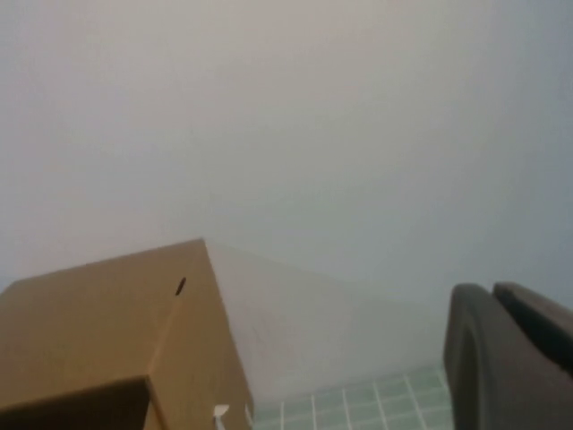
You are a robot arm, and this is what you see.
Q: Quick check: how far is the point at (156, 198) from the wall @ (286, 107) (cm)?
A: 21.1 centimeters
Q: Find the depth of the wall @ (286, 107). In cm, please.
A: 67.7 centimeters
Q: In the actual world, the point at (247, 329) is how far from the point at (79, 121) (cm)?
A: 37.1 centimeters
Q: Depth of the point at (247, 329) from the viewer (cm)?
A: 80.2 centimeters
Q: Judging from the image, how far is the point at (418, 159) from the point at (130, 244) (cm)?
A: 40.4 centimeters
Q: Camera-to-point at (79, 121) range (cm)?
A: 68.2 centimeters
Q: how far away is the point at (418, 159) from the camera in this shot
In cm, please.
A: 70.6 centimeters
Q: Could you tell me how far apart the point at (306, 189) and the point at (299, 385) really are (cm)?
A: 31.9 centimeters
